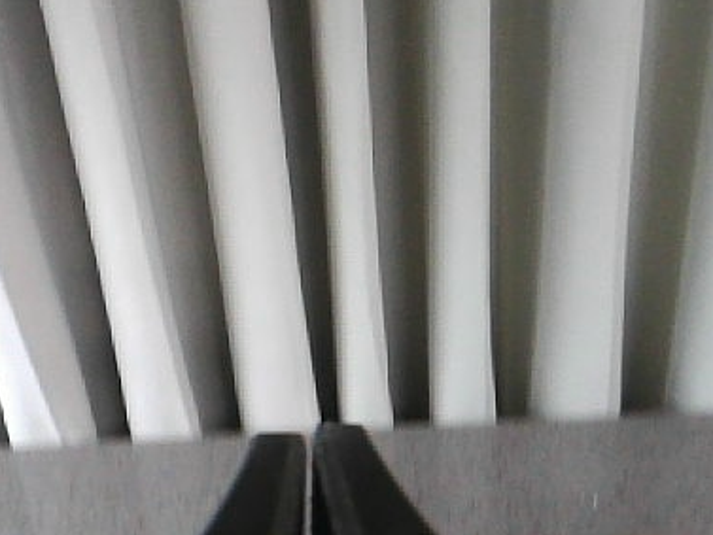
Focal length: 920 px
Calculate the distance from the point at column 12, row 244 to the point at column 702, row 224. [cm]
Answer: ~48.2 cm
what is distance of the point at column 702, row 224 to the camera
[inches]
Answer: ~25.9 in
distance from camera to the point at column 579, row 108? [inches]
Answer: ~23.7 in
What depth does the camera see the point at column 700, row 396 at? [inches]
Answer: ~28.7 in
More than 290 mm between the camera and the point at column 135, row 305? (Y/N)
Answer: Y
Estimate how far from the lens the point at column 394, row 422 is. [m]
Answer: ~0.745 m
